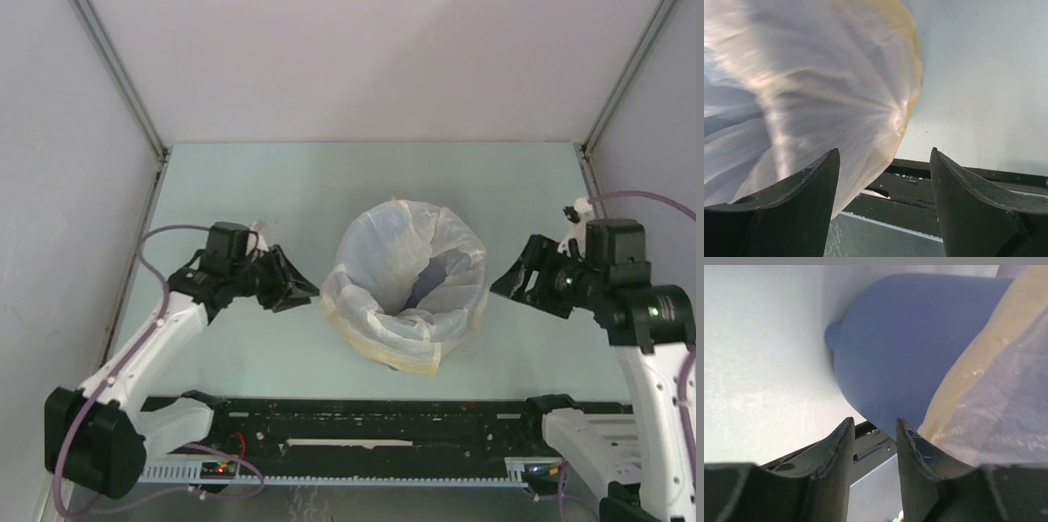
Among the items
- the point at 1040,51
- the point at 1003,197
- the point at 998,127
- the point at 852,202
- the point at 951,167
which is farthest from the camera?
the point at 852,202

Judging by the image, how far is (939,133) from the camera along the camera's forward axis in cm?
37.0

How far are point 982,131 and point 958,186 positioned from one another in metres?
0.270

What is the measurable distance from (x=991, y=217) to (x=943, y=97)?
0.303 m

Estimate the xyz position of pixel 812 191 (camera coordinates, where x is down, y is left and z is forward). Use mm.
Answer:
(26, 26, 97)

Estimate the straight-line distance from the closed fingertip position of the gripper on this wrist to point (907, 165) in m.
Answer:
0.281

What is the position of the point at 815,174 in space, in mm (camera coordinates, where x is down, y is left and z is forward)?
(20, 26, 103)

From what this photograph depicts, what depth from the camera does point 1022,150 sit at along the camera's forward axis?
12.27 inches

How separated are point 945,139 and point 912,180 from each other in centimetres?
10.6

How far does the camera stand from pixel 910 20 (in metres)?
0.335

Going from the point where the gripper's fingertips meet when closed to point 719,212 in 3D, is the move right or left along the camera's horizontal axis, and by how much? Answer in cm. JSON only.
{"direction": "left", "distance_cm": 3.4}

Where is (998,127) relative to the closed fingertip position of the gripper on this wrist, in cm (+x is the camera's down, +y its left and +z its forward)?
(-1.8, -16.9, 17.0)

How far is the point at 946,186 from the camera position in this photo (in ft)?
0.364

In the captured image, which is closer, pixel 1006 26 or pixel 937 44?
pixel 1006 26

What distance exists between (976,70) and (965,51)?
30 mm

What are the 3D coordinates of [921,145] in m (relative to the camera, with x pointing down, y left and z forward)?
(0.030, -0.079, 0.393)

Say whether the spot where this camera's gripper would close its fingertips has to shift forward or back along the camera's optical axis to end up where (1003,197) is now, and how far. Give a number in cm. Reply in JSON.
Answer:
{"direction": "back", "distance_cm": 7.3}

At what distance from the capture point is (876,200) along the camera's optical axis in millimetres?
478

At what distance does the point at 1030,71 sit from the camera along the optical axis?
281 mm

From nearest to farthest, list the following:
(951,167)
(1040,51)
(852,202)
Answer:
(951,167) < (1040,51) < (852,202)

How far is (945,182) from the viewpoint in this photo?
0.369ft

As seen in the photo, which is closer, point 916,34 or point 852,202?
point 916,34

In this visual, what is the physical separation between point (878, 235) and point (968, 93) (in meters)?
0.359

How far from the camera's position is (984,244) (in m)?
0.069

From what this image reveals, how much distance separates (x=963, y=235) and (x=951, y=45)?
0.293m

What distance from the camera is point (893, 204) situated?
0.457 meters

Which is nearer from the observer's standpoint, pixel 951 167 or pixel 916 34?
pixel 951 167
